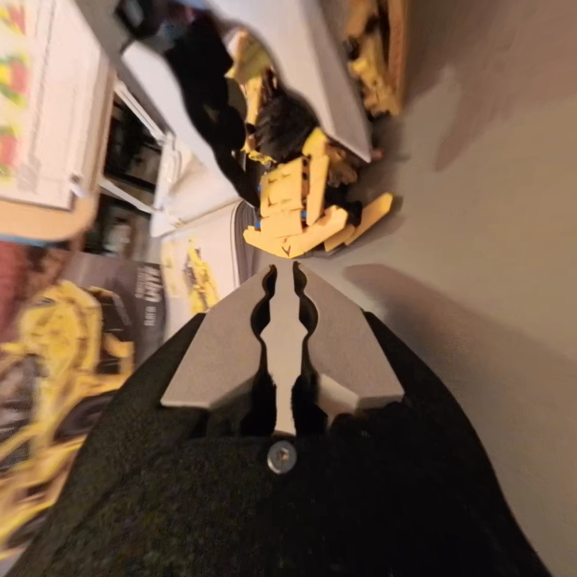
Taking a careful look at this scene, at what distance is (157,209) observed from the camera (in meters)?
0.465

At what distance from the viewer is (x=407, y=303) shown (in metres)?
0.137

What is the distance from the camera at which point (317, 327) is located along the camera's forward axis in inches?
3.44

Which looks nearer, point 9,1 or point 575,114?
point 575,114

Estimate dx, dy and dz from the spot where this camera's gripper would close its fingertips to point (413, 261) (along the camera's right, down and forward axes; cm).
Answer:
(7.1, -0.1, -1.6)

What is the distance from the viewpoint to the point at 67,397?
30.3cm

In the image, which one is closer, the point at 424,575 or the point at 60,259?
the point at 424,575

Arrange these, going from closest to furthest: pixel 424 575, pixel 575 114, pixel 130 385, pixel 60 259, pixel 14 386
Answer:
1. pixel 424 575
2. pixel 130 385
3. pixel 575 114
4. pixel 14 386
5. pixel 60 259

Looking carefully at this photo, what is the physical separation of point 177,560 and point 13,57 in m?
0.494

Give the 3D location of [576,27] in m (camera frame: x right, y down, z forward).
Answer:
(0.119, -0.108, 0.100)

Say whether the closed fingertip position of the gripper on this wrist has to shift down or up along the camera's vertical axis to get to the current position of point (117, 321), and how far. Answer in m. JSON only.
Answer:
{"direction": "down", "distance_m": 0.062}

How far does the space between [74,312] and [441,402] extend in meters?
0.412

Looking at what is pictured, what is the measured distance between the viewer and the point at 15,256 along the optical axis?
0.292 meters

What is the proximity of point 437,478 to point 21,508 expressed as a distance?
0.440 meters

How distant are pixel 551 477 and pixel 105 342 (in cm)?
43.1

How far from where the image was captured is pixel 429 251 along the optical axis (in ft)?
0.432

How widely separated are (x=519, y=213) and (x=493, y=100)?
0.059 meters

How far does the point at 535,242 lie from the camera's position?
0.338 ft

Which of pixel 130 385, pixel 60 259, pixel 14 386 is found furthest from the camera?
pixel 60 259

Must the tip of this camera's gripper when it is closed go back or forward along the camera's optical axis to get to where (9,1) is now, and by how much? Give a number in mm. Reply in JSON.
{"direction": "forward", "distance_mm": 126}

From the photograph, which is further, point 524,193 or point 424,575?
point 524,193

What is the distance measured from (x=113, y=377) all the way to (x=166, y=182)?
34.1 centimetres

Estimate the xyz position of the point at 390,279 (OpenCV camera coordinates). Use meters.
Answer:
(0.061, -0.006, 0.145)

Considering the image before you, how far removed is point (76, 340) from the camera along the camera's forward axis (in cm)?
31.6

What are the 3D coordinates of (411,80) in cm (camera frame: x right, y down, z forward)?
(7.6, -12.7, 14.8)

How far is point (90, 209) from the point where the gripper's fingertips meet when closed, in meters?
0.312

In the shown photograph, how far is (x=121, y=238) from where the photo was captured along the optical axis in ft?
11.162
